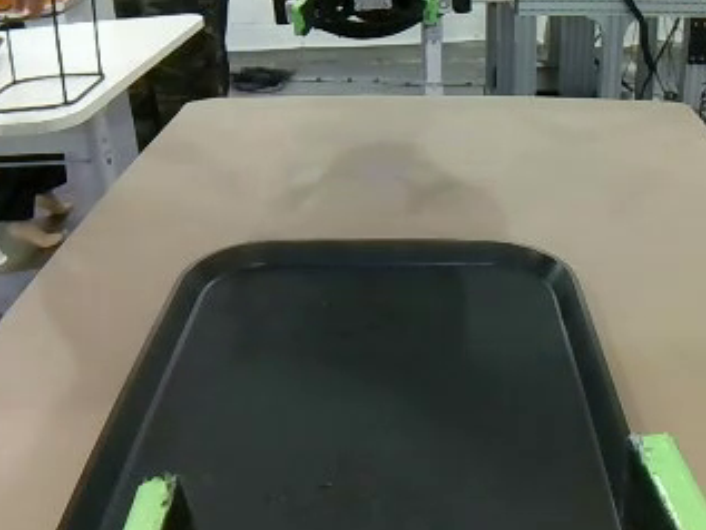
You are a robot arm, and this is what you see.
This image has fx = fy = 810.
farther from camera: the point at [466, 401] or the point at [141, 56]?
the point at [141, 56]
I'm trying to tell which is farther from the camera, the point at [673, 366] or the point at [575, 486].
the point at [673, 366]
Tell me the distance from the camera to the point at [564, 199]. I need it in centimetres. No need to be exact.
65 cm
Can you tell me whether the point at [669, 5] or the point at [660, 85] is closer to the camera?
the point at [669, 5]
